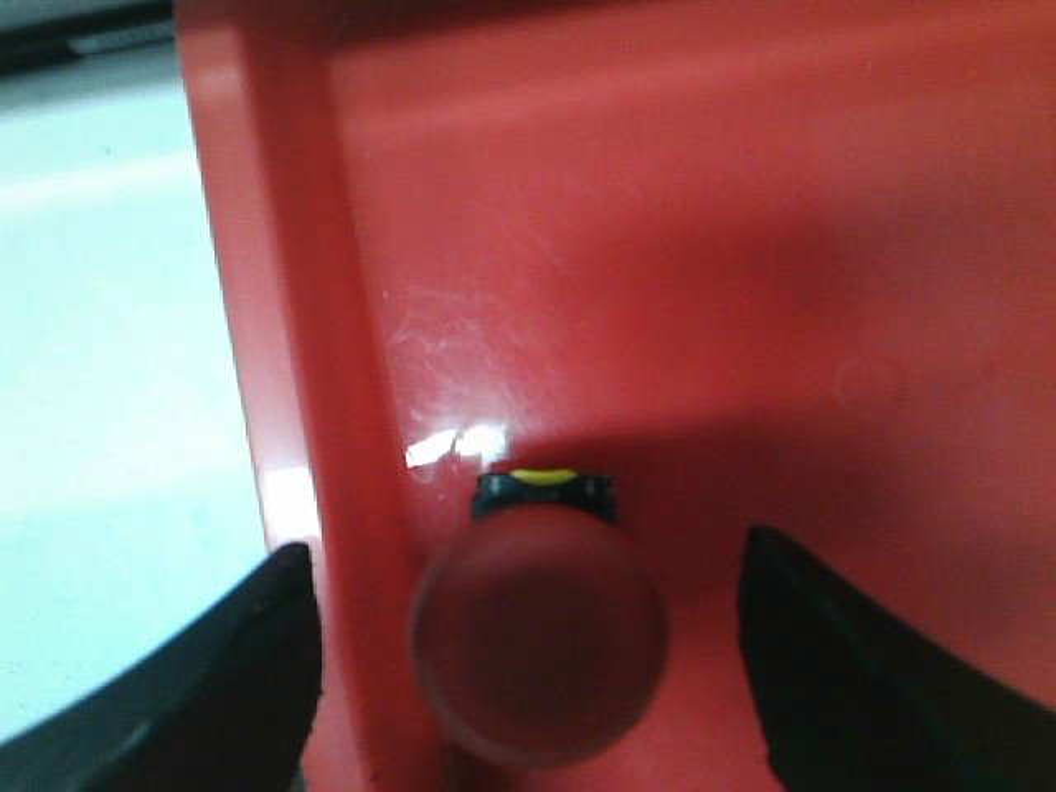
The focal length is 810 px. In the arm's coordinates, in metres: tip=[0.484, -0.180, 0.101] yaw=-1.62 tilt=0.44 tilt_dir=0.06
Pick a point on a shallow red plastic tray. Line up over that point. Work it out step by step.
Shallow red plastic tray: pixel (713, 254)
Where the gripper would land: (544, 598)
Offset right in the image: about 0.039 m
Offset up in the image: about 0.066 m
Image right, in the arm's axes = (cos(yaw), sin(yaw)) = (cos(-1.62), sin(-1.62)) = (-0.049, -0.999)
Image up, in the arm's axes = (-sin(yaw), cos(yaw)) = (0.999, -0.049)
Move = offset right * image right + offset up * image up = 0.039 * (-0.049, -0.999) + 0.066 * (0.999, -0.049) = (0.064, -0.042) m
Target = tip + move = (0.484, -0.180) + (0.064, -0.042) = (0.548, -0.222) m
Distance to move = sqrt(0.064^2 + (-0.042)^2) = 0.077 m
Already lined up (within 0.02 m)? 0.077 >= 0.02, so no
